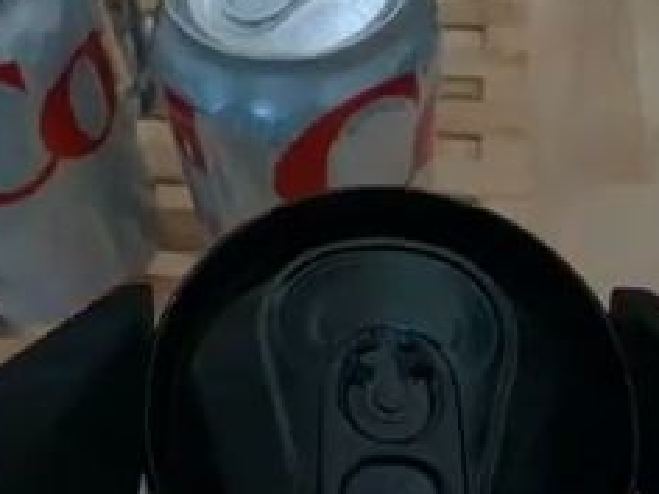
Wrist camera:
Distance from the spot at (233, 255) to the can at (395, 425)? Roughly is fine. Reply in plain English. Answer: 3 cm or so.
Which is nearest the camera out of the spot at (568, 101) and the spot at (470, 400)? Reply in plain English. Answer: Pretty sure it's the spot at (470, 400).
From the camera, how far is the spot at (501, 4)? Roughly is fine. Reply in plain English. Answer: 35 cm.
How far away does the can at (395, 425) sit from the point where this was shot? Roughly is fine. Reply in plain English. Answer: Depth: 10 cm.
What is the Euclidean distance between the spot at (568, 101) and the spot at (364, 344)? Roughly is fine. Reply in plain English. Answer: Looks like 47 cm.
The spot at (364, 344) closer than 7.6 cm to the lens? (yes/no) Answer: no
